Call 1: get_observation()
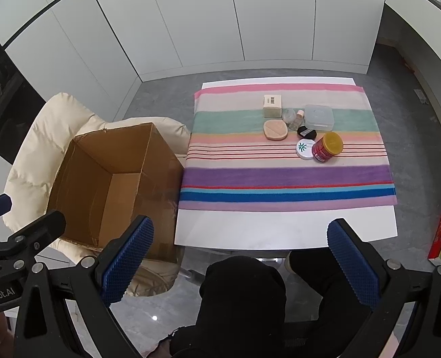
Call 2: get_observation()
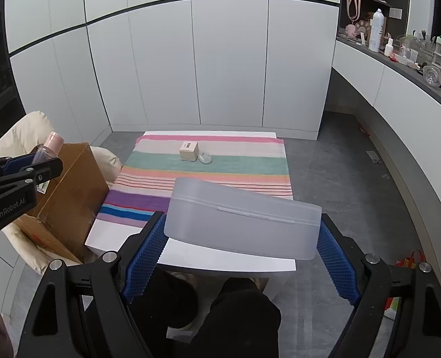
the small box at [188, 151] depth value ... 670 mm
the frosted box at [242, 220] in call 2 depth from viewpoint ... 97 mm
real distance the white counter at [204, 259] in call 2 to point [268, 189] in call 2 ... 271 mm
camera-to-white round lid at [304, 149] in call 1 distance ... 490 mm
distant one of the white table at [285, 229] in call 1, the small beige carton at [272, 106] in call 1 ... the small beige carton
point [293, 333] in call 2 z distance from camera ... 639 mm
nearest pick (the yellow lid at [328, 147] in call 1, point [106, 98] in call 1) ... the yellow lid at [328, 147] in call 1
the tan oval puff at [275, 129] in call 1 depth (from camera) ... 532 mm
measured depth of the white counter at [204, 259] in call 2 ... 456 mm
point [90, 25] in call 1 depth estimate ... 882 mm
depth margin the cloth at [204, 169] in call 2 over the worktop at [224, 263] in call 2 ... 221 mm
